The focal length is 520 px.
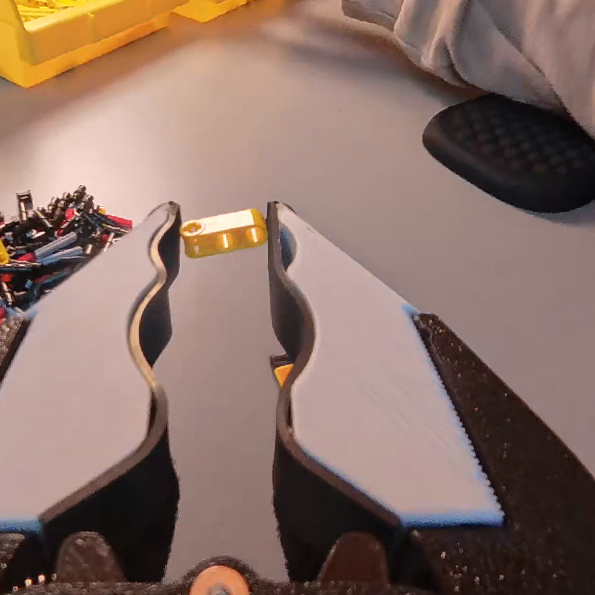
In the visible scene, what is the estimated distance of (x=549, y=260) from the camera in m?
0.35

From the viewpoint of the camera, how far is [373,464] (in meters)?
0.07

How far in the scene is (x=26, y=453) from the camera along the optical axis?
0.223 feet

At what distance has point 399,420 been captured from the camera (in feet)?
0.26

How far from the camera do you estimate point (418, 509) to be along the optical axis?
69 millimetres

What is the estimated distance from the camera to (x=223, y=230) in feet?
0.43

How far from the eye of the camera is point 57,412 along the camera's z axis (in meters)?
0.07

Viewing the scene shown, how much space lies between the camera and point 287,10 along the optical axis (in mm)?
585

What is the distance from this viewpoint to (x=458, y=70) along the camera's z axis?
1.483ft
